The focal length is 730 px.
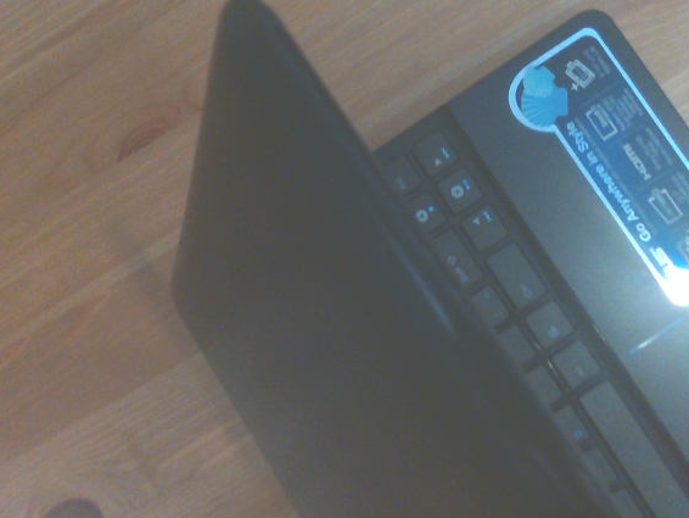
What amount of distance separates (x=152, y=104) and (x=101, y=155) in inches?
1.32

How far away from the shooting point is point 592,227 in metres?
0.302

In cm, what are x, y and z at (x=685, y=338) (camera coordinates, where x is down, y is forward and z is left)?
(3.2, 29.6, -13.6)

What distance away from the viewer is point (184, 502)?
33.0cm

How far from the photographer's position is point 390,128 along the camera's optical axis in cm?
32.7

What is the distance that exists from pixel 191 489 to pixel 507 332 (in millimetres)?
156

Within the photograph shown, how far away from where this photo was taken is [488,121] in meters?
0.308

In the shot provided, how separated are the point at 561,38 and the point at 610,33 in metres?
0.019

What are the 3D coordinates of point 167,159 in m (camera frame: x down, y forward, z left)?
(-0.046, 0.339, 0.081)

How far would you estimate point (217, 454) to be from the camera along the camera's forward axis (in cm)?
32.9

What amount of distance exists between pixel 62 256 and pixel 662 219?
0.861 feet

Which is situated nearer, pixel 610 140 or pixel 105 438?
pixel 610 140

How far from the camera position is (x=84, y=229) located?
1.123 ft

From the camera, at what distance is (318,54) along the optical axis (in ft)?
1.089

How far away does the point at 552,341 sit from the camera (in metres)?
0.299

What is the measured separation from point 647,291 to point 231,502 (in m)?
0.198

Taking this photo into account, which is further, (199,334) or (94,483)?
(94,483)

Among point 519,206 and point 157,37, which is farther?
point 157,37

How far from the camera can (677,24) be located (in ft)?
1.025

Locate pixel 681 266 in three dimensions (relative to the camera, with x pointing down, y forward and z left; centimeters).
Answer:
(0.3, 29.8, -13.4)

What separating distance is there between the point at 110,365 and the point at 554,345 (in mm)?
196
